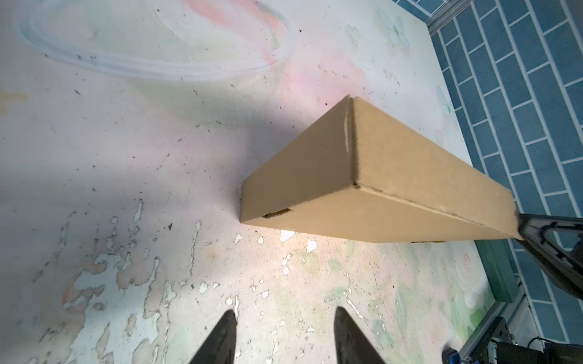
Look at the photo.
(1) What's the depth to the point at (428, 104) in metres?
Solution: The point at (428, 104) sits 0.496 metres from the camera.
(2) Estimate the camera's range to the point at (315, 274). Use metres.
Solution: The point at (315, 274) is at a depth of 0.233 metres.
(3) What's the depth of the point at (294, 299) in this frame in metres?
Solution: From the look of it, the point at (294, 299) is 0.213 metres from the camera.
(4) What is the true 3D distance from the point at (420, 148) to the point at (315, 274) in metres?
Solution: A straight line from the point at (420, 148) to the point at (315, 274) would be 0.167 metres long.
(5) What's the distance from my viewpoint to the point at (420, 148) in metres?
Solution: The distance from the camera to the point at (420, 148) comes out to 0.109 metres.
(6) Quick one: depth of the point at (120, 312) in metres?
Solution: The estimated depth of the point at (120, 312) from the camera is 0.145 metres.
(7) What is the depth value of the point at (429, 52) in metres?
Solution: In camera coordinates, the point at (429, 52) has a depth of 0.578 metres.
